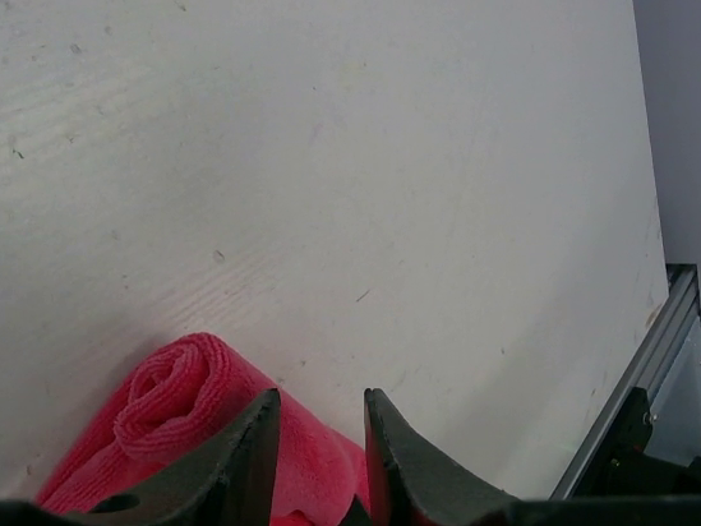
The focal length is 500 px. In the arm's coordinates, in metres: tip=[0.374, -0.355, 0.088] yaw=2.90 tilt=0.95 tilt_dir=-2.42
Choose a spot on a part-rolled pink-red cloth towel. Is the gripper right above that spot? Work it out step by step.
Part-rolled pink-red cloth towel: at (190, 388)
Where the gripper would land: (213, 353)
Gap right in the picture ≈ -0.029 m
Gap up in the picture ≈ -0.001 m
Picture right, in the arm's axes = (cos(yaw), sin(yaw)) = (cos(2.90), sin(2.90)) = (-0.971, 0.239)
Picture up, in the arm's axes = (-sin(yaw), cos(yaw)) = (-0.239, -0.971)
Move = gap right * picture right + gap up * picture up = -0.029 * (-0.971, 0.239) + (-0.001) * (-0.239, -0.971) = (0.028, -0.006) m
Goal = tip + move = (0.374, -0.355) + (0.028, -0.006) = (0.402, -0.361) m
Length of the move = sqrt(0.028^2 + (-0.006)^2) = 0.029 m
Lined up (within 0.02 m)? 0.029 >= 0.02, so no
